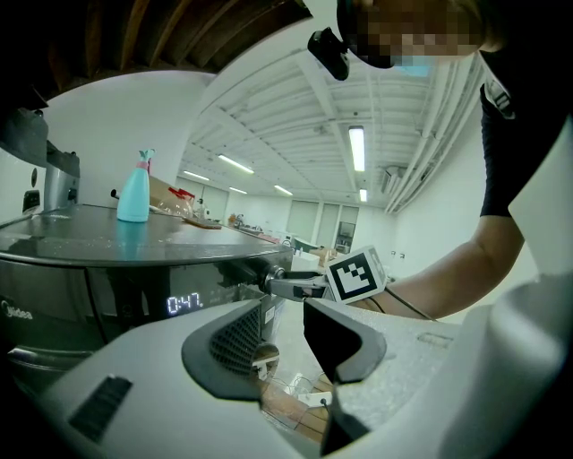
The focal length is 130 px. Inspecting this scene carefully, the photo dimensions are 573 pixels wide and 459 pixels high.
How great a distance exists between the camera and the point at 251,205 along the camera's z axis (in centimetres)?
570.2

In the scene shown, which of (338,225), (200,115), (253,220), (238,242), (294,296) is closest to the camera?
(294,296)

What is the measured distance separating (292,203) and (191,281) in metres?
5.375

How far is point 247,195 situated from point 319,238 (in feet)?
11.680

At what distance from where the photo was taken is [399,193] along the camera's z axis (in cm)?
277.4

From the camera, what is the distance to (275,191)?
5.232 meters

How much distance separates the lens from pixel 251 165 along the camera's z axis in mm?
4211

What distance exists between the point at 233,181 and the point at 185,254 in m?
5.851

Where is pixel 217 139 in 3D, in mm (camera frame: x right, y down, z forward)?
(-1711, -2321, 2849)

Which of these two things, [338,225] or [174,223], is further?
[338,225]

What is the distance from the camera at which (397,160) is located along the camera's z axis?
2069 millimetres

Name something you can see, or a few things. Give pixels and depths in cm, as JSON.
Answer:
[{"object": "display", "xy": [186, 303], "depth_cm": 13.0}]

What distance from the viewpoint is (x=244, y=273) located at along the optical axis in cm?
21.4

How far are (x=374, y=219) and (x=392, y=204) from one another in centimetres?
87.0

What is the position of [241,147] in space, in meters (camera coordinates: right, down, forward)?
(-1.142, -2.203, 3.165)

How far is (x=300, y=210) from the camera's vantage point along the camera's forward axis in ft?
17.170

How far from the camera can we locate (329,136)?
2.139 metres

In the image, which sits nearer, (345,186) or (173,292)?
(173,292)
